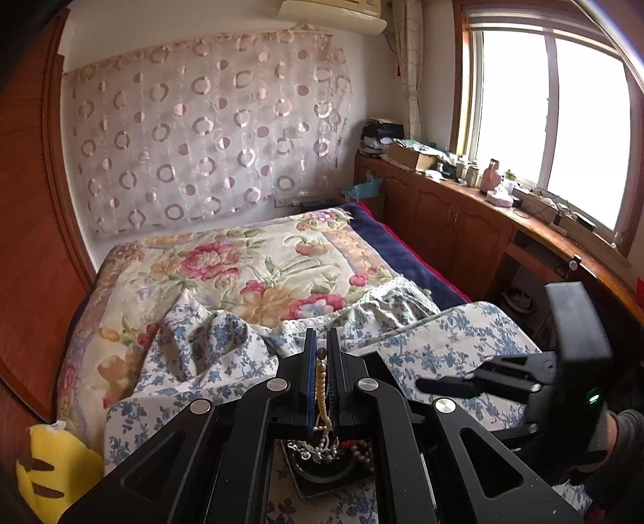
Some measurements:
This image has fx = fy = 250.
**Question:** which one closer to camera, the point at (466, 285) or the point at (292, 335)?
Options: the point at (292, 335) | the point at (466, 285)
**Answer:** the point at (292, 335)

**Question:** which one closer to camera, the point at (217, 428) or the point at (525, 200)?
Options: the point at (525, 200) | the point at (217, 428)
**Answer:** the point at (217, 428)

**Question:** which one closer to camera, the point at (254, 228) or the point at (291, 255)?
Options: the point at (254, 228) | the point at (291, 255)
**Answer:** the point at (291, 255)

